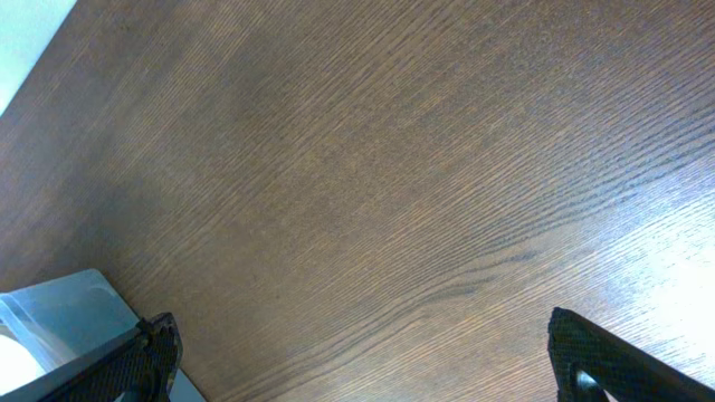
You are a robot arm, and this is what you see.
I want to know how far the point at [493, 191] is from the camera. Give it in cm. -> approx. 27.0 centimetres
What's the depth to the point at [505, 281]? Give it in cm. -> approx. 28.0 centimetres
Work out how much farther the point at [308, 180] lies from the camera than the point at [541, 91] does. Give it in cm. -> approx. 5.7 centimetres
